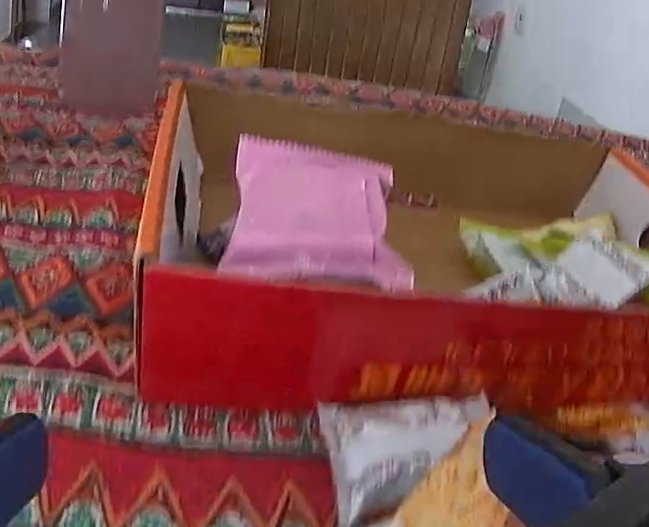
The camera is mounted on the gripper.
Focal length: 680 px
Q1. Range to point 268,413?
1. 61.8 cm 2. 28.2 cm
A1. 2

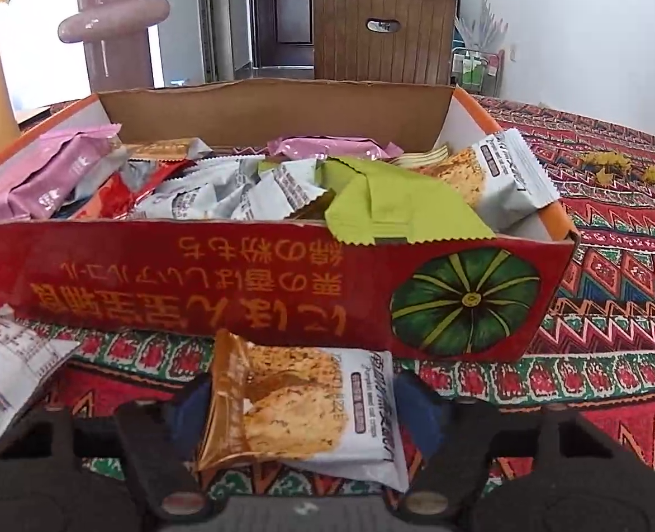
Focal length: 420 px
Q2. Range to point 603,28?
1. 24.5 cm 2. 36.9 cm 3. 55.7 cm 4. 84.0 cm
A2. 4

